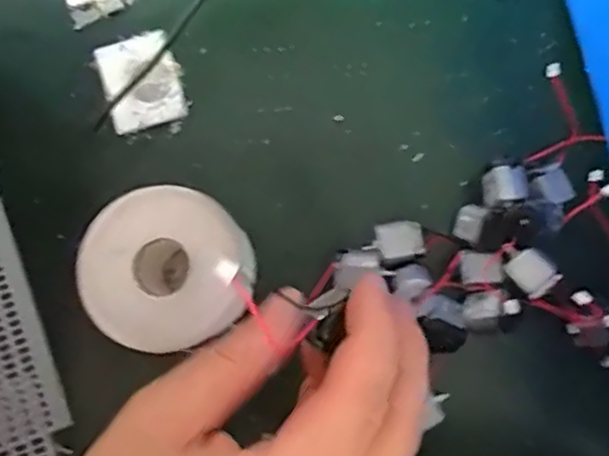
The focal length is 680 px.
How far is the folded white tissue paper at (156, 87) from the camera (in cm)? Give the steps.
Edges: (131, 37), (158, 126)
True size ≈ 4.6 cm
Size in pixels = √((158 − 131)² + (126 − 37)²) = 93 px
Depth = focal length × true size ÷ size in pixels = 680 × 4.6 ÷ 93 = 33.6 cm
